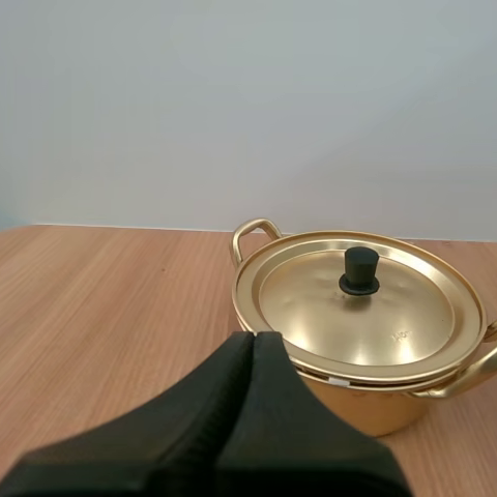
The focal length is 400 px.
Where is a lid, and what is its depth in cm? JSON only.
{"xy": [368, 310], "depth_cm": 25.6}
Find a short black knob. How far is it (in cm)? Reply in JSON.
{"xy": [360, 259], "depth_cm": 26.4}
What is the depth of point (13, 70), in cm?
41.7
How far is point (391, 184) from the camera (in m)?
0.480
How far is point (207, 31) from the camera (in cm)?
39.9
